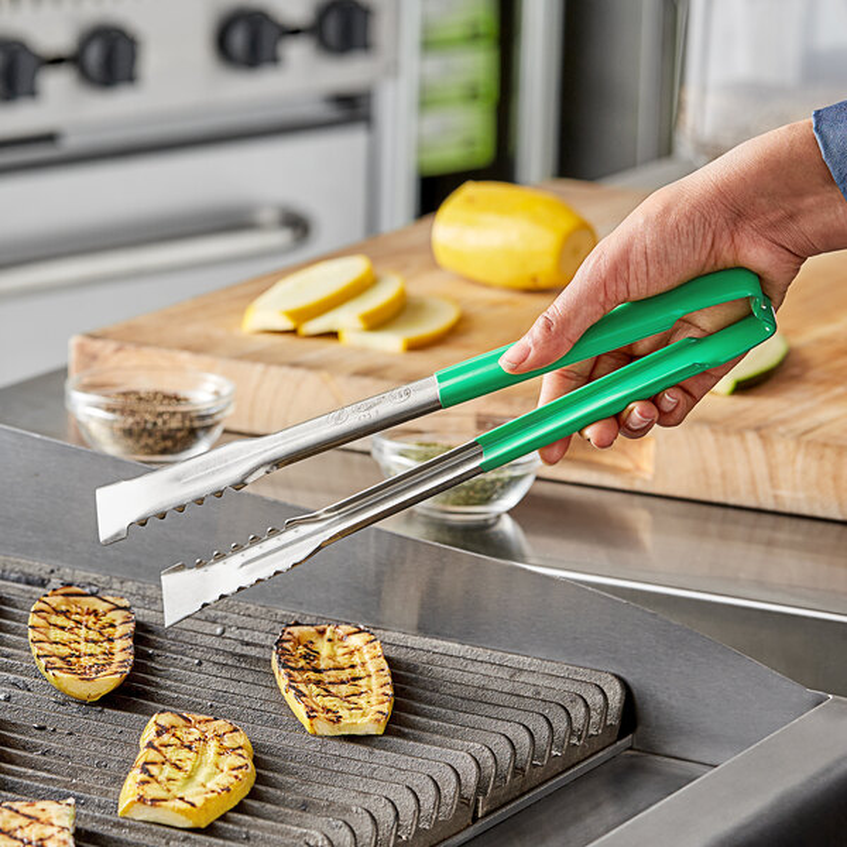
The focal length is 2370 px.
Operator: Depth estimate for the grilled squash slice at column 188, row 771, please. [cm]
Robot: roughly 92.3 cm
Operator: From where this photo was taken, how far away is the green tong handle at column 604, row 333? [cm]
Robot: roughly 104.7 cm
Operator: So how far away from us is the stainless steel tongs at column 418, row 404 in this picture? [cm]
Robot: roughly 97.5 cm
